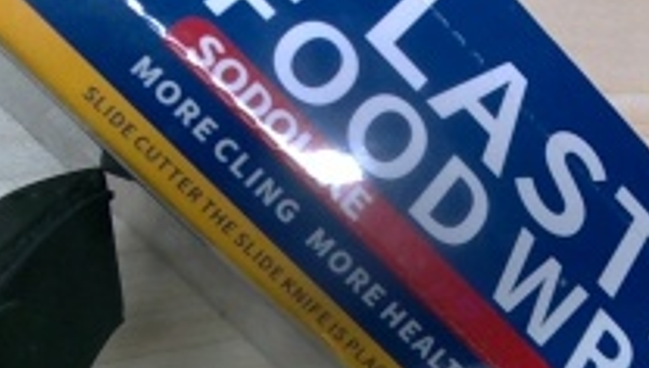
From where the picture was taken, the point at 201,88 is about 6.8 cm away.
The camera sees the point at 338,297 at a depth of 7.1 cm.
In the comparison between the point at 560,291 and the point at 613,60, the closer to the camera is the point at 560,291.
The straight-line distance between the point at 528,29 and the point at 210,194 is 4.5 cm.
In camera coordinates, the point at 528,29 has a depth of 8.4 cm.
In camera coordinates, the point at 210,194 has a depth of 6.9 cm.
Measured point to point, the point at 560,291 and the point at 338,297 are 2.7 cm apart.
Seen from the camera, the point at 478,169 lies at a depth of 7.7 cm.
